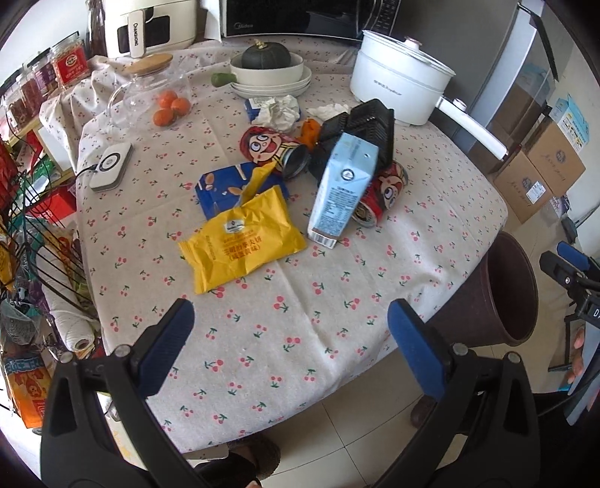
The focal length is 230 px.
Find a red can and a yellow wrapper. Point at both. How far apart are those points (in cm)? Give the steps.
Red can: pixel (386, 185), depth ≈ 25.4 cm
Yellow wrapper: pixel (253, 234), depth ≈ 23.6 cm
Offset across the image ≈ 16.4 cm
Depth offset = 25.4 - 23.6 = 1.8 cm
Distance = √(offset across the image² + depth offset²) = √(16.4² + 1.8²) = 16.5 cm
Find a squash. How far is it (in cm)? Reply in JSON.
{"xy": [263, 54], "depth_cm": 34.0}
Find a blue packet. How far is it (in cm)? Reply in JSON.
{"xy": [219, 189], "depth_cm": 25.9}
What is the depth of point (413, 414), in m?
0.404
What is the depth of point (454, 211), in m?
0.314
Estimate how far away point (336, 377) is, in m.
0.193
